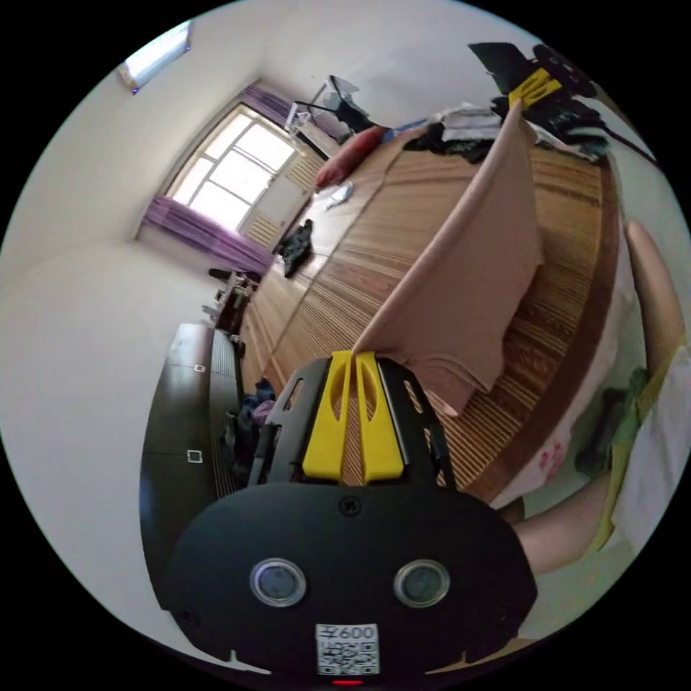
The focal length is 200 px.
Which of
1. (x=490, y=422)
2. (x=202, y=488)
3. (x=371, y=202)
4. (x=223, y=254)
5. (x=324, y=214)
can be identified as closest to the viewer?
(x=490, y=422)

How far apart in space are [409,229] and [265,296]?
1451 mm

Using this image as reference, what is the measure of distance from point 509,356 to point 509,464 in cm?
26.6

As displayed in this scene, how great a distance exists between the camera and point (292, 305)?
1.263 m

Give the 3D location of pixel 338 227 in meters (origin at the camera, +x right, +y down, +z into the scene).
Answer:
(-0.076, -0.799, 1.141)

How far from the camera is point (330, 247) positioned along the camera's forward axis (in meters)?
1.139

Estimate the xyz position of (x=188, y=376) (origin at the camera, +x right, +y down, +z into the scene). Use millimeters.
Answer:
(-1246, 175, 1256)

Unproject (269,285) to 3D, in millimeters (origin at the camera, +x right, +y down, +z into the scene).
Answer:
(-760, -635, 1751)

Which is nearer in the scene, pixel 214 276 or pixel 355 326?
pixel 355 326

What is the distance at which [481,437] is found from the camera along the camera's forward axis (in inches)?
16.38

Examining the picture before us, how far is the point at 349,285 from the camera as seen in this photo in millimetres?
912

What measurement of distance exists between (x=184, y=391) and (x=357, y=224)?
5.113 ft

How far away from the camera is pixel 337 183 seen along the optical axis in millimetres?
1337

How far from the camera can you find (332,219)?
1231 mm

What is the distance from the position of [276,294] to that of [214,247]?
3655 millimetres

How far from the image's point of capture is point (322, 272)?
3.644 feet

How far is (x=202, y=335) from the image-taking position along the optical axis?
1.781 meters

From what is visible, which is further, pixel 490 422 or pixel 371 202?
pixel 371 202

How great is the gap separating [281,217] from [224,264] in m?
1.686

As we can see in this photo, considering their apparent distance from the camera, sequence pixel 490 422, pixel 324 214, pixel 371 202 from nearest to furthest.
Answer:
1. pixel 490 422
2. pixel 371 202
3. pixel 324 214

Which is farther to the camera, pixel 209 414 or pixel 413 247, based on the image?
pixel 209 414

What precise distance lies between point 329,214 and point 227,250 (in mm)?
3797

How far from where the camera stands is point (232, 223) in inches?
141.95
